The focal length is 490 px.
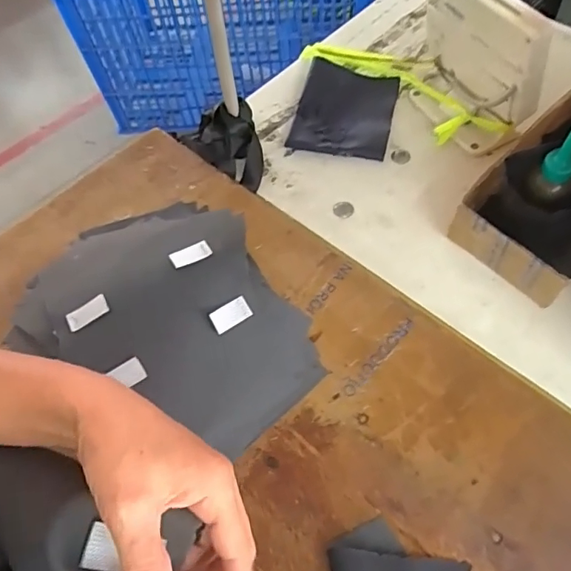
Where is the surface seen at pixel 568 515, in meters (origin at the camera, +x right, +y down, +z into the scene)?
(0.242, 0.196, 0.404)

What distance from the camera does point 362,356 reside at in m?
0.49

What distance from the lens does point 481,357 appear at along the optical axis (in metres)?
0.48

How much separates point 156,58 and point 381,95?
1306 millimetres

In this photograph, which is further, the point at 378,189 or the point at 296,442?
the point at 378,189

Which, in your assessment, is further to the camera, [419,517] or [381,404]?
[381,404]

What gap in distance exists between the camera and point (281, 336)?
1.498 feet

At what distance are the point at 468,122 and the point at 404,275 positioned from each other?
0.25 m

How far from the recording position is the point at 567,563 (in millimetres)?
386

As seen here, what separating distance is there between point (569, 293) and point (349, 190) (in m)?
0.27

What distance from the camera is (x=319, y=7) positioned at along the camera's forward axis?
1.38m

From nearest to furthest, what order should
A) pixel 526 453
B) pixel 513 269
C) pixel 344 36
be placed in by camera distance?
pixel 526 453
pixel 513 269
pixel 344 36

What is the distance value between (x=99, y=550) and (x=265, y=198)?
18.70 inches

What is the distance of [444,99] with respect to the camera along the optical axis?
26.14 inches

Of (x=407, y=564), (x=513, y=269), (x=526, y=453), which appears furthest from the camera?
(x=513, y=269)

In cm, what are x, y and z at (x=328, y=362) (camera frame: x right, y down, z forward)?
(4.4, 7.8, 48.9)

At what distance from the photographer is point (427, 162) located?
0.63 meters

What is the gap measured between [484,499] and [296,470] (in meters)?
0.17

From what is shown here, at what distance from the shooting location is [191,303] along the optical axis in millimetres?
433

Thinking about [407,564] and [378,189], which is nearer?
[407,564]

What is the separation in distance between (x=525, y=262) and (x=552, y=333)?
0.08 meters

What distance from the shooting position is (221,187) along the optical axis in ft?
2.07

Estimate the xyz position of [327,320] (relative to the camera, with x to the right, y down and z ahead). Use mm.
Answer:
(44, 37, 516)
